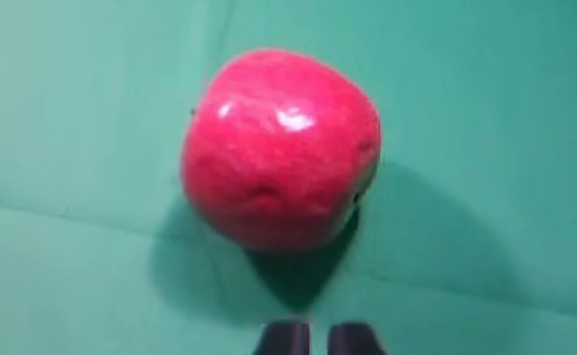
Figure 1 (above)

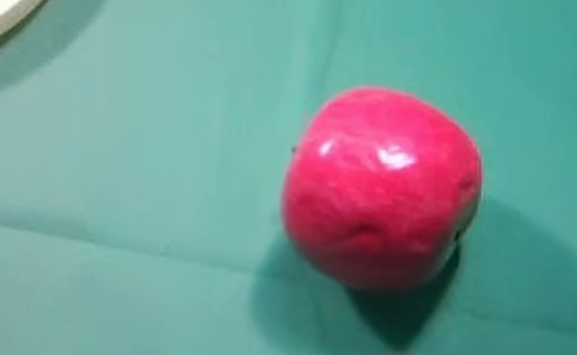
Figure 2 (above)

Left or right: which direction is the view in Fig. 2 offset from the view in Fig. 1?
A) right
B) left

B) left

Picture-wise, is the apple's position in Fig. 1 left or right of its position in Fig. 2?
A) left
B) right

A) left

